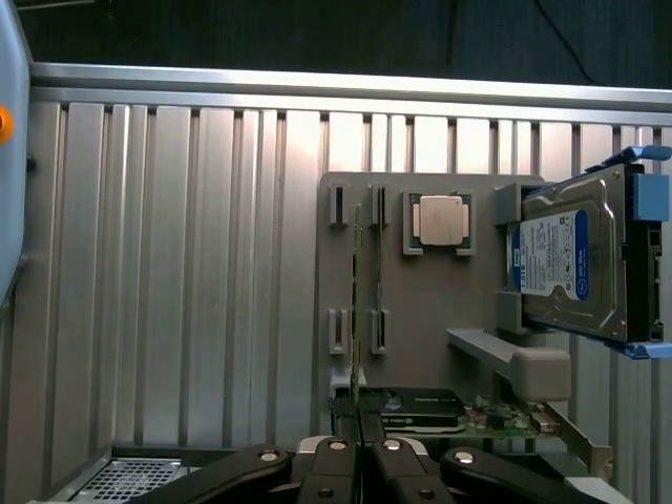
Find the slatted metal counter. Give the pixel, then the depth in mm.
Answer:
(190, 264), 374 mm

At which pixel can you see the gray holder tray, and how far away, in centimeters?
(420,305), 37.1 centimeters

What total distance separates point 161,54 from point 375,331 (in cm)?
122.3

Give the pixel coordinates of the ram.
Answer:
(356, 305)

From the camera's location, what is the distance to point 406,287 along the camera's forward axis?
0.37 m

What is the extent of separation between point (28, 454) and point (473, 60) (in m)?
1.38

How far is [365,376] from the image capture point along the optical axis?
367mm

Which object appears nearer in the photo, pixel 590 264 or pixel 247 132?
pixel 590 264

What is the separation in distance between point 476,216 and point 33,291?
405mm

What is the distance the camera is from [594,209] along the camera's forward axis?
9.91 inches

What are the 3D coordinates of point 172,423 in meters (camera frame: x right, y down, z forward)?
(-0.146, 0.150, 0.368)

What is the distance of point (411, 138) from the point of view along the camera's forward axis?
0.39m

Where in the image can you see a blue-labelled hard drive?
(572, 264)

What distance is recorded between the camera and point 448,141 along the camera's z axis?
389 millimetres

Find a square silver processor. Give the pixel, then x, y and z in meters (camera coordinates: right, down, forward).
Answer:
(440, 221), at (0.092, -0.031, 0.361)

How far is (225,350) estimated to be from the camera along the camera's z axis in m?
0.37

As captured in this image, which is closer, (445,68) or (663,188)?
(663,188)

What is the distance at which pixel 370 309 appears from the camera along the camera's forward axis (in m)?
0.37

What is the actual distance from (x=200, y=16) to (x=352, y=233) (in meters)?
1.19

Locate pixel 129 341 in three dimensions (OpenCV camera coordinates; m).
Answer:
(-0.185, 0.077, 0.370)

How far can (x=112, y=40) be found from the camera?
1.21 m

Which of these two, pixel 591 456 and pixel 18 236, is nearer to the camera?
pixel 591 456
